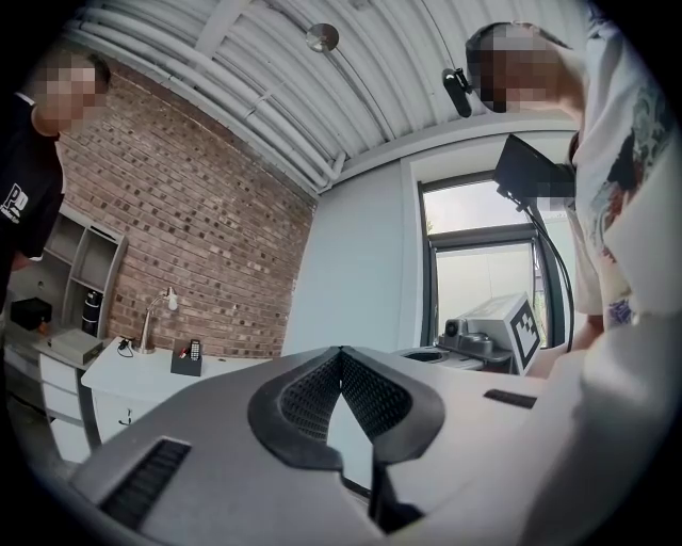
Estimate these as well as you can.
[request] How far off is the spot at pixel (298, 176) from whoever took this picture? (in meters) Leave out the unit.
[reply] 1.519
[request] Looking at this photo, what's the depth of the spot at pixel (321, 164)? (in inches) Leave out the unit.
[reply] 52.9
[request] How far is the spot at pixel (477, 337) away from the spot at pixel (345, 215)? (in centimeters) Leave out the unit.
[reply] 154.6
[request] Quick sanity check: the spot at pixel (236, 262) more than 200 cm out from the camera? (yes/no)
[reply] No.
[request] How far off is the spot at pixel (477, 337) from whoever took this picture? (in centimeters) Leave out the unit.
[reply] 12.3
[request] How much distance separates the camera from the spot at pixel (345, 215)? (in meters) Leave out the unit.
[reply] 1.537
